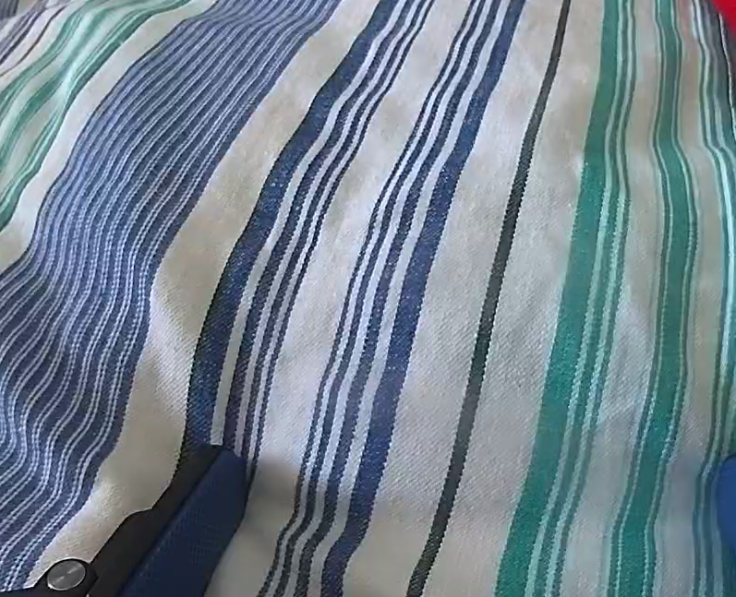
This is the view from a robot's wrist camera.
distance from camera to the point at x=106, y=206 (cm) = 12.8
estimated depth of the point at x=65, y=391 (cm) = 10.1
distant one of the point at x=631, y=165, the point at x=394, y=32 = point at x=394, y=32
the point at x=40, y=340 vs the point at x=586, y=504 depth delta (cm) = 2.8
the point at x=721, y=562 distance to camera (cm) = 7.2
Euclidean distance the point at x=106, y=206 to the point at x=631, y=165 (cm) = 12.4
